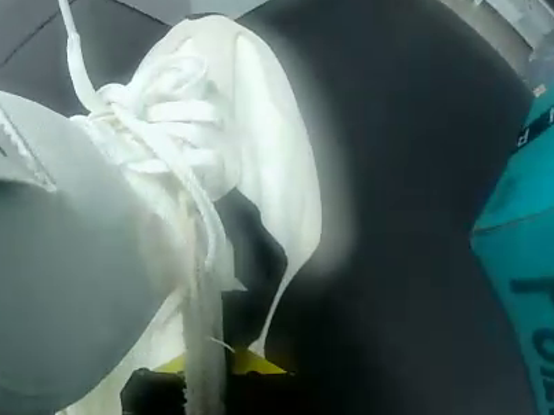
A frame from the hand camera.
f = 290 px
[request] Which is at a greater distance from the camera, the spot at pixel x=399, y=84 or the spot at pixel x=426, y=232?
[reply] The spot at pixel x=399, y=84 lies farther out.
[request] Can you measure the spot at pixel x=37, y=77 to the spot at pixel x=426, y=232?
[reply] ~424 millimetres
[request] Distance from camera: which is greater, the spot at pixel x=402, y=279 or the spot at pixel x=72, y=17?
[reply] The more distant is the spot at pixel x=72, y=17.
